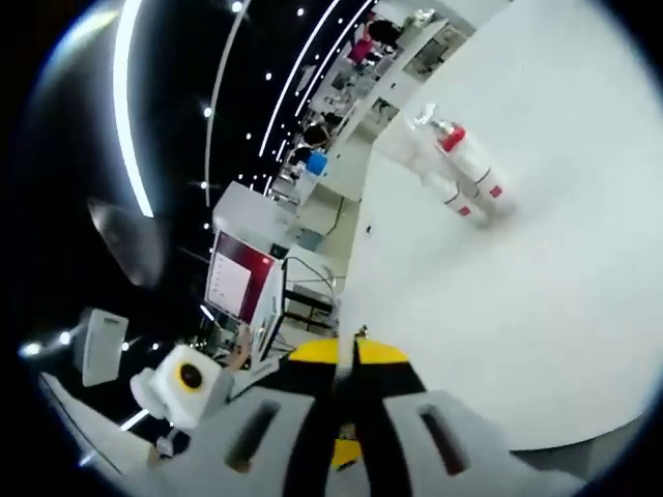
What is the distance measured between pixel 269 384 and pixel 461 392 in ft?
0.795

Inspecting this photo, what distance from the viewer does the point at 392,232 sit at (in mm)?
517

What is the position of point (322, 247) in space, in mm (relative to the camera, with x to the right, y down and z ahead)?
(-462, 100, 4222)

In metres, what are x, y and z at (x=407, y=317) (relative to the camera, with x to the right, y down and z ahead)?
(0.104, 0.127, 0.344)

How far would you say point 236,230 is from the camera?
442.9cm

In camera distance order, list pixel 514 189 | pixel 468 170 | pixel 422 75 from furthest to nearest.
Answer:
pixel 422 75, pixel 514 189, pixel 468 170

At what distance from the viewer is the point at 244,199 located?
4.593 m

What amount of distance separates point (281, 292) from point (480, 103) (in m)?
0.690

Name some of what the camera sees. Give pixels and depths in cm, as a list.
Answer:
- red-and-white screen (243, 280): 70.2 cm

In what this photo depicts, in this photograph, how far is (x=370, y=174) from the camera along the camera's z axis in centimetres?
88.9

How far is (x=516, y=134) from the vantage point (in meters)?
0.246

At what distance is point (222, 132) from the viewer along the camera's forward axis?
325.7cm

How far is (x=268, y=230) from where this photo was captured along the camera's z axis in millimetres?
4555

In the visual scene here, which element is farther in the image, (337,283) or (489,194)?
(337,283)

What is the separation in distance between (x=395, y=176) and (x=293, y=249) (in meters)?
1.759

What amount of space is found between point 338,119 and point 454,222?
18.619 feet

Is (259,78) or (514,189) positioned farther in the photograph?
(259,78)

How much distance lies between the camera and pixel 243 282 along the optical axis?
704 mm
